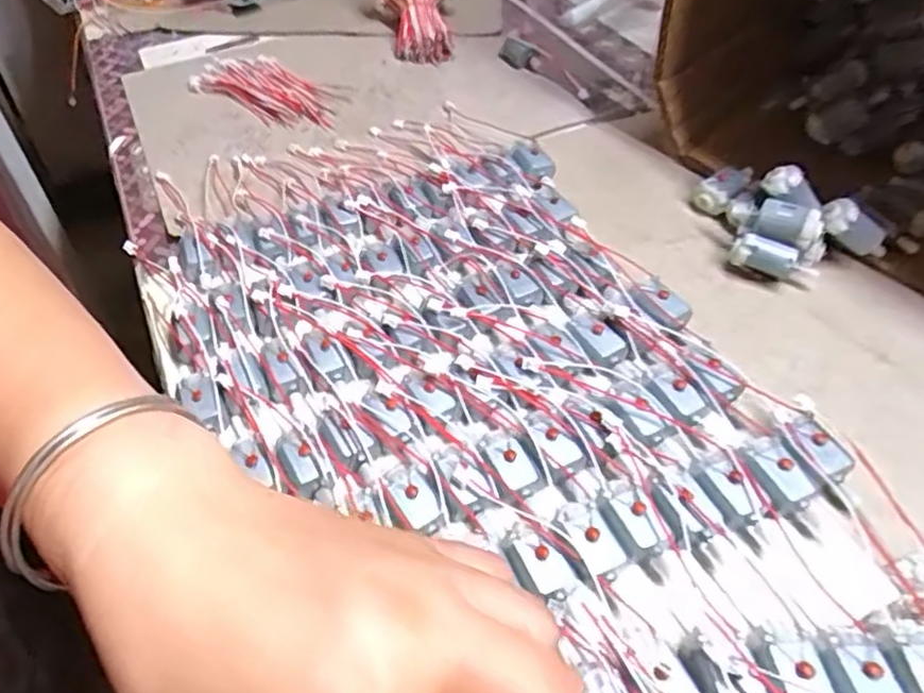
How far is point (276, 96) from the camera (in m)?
0.48
